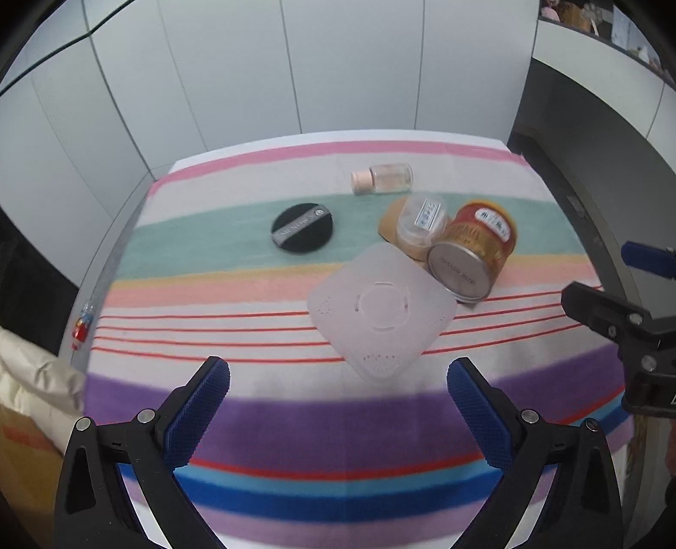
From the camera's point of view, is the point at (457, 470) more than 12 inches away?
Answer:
nope
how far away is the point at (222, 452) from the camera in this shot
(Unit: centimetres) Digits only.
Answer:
13.8
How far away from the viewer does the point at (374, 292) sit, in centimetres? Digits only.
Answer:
17.3
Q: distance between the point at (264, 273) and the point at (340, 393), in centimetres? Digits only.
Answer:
11.5
